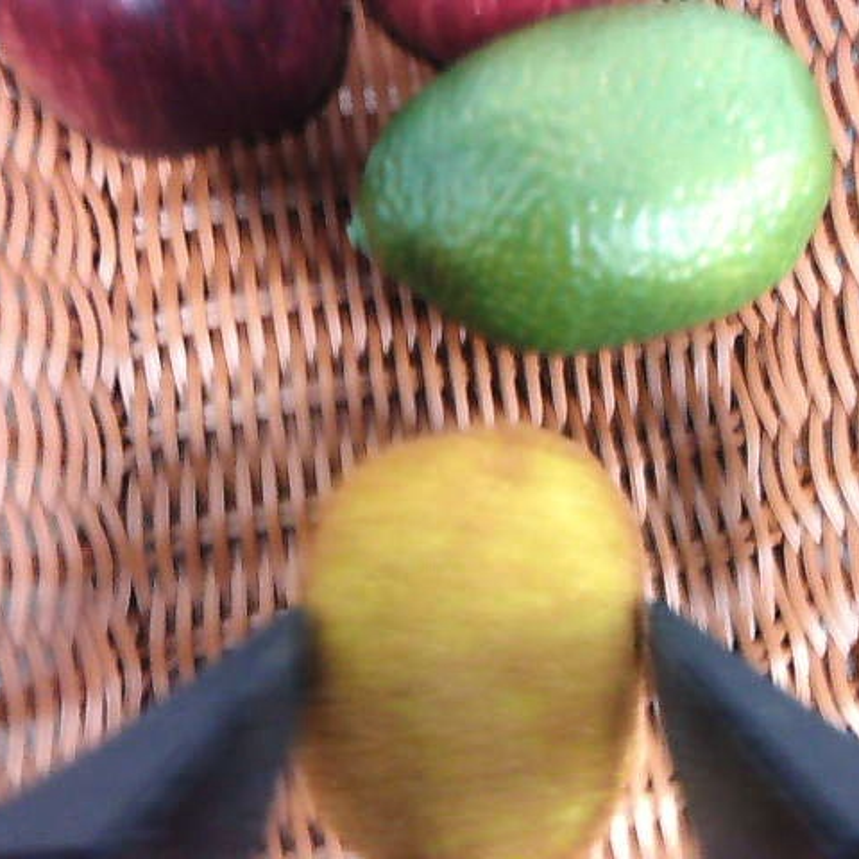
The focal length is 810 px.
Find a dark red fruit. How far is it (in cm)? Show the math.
Position in the image: (163, 61)
Opposite edges: (22, 78), (340, 78)
Size in pixels = 340 − 22 = 318 px
Actual size ≈ 5.6 cm
Depth = focal length × actual size / size in pixels = 810 × 5.6 / 318 = 14.3 cm
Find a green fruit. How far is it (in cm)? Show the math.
Position in the image: (600, 170)
Opposite edges: (359, 247), (825, 114)
Size in pixels = √((825 − 359)² + (247 − 114)²) = 485 px
Actual size ≈ 8.3 cm
Depth = focal length × actual size / size in pixels = 810 × 8.3 / 485 = 13.9 cm
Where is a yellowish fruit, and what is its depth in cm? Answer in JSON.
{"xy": [475, 627], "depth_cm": 11.6}
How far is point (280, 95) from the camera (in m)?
0.15
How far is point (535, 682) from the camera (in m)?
0.12
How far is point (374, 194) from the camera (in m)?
0.14
